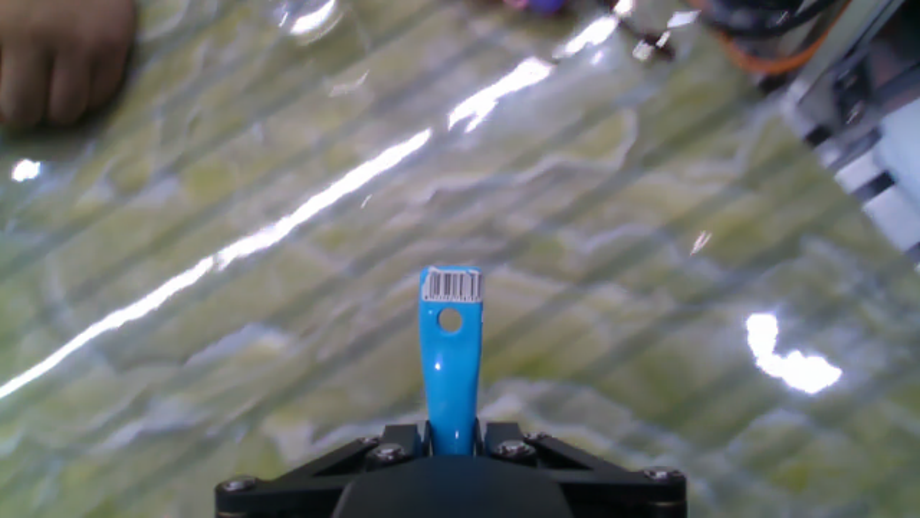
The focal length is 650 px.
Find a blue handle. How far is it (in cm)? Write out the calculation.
Location: (452, 282)
Opposite edges: (421, 360), (479, 360)
Apparent size = 479 - 421 = 58 px
Actual size ~ 1.4 cm
Distance = focal length * actual size / apparent size = 650 * 1.4 / 58 = 15.7 cm
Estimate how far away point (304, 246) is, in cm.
37.7
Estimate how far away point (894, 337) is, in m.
0.330
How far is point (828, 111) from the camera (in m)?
0.357
